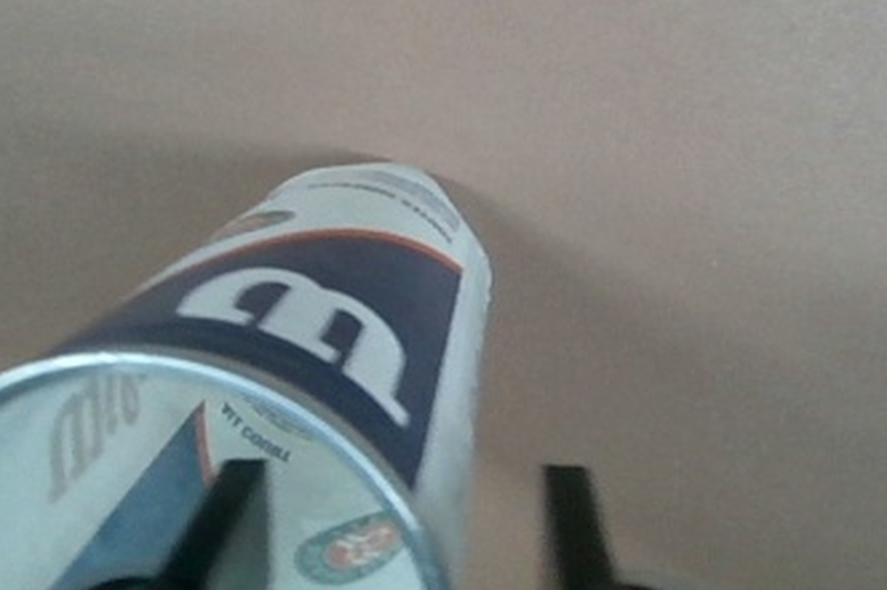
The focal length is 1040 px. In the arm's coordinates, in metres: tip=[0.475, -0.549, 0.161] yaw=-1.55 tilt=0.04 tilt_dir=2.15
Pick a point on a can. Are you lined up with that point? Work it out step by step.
Can: at (308, 345)
Going straight down, the gripper lands at: (454, 306)
Error right in the image ≈ -0.012 m
Error up in the image ≈ 0.038 m, ignoring height (the point only appears below the landing spot because of the viewpoint)
Image right, in the arm's axes = (cos(yaw), sin(yaw)) = (cos(-1.55), sin(-1.55)) = (0.021, -1.000)
Image up, in the arm's axes = (-sin(yaw), cos(yaw)) = (1.000, 0.021)
Move = error right × image right + error up × image up = -0.012 × (0.021, -1.000) + 0.038 × (1.000, 0.021) = (0.038, 0.013) m
Target = tip + move = (0.475, -0.549) + (0.038, 0.013) = (0.513, -0.536) m
Distance to move = √(0.038² + 0.013²) = 0.040 m
Lined up (within 0.02 m)? 0.040 ≥ 0.02, so no
